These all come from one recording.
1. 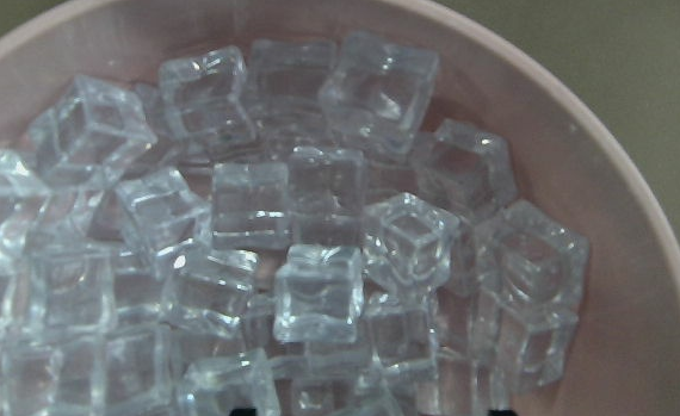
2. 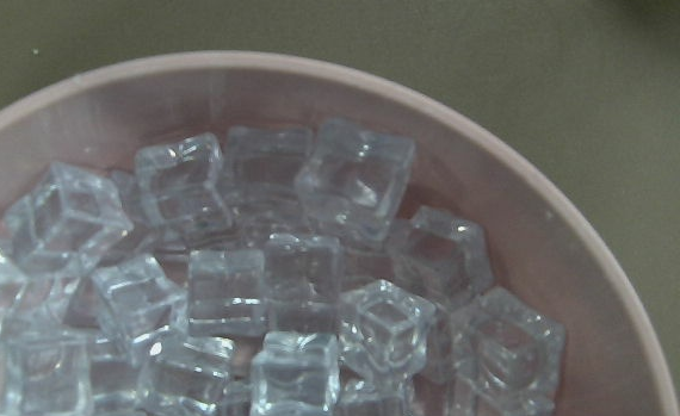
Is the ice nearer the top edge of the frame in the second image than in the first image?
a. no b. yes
a. no
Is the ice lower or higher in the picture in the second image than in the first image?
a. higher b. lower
b. lower
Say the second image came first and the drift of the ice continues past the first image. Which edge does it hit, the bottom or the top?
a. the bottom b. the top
b. the top
